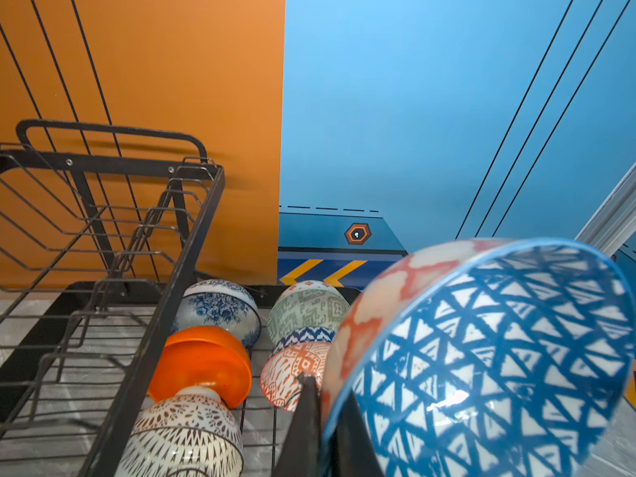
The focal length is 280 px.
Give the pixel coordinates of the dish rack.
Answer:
(195, 219)

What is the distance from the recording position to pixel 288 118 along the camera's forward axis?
1.154ft

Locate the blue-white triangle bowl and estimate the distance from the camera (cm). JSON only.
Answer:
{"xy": [497, 355], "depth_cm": 12.6}

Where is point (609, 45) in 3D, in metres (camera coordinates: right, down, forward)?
(0.368, -0.227, 0.330)

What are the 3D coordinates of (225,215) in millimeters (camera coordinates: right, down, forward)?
(-141, -33, 427)

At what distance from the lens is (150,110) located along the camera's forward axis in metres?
0.334

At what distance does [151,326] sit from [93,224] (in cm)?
25.8

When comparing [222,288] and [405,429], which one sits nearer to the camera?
[405,429]

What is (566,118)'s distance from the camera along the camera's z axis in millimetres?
381

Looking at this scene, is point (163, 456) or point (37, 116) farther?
point (37, 116)

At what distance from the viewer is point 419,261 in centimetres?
8.0

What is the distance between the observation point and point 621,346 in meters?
0.100

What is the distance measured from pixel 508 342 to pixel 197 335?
27.7cm

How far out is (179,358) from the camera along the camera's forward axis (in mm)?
303

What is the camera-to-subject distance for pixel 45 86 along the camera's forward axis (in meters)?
0.311

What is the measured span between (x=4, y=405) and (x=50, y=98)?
0.312 metres

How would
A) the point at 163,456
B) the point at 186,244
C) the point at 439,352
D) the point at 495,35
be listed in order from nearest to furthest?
1. the point at 439,352
2. the point at 186,244
3. the point at 163,456
4. the point at 495,35

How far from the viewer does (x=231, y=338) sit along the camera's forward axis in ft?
1.032

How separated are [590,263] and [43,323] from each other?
19.62 inches

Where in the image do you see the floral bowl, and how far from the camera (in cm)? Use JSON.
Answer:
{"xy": [220, 306], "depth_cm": 34.2}
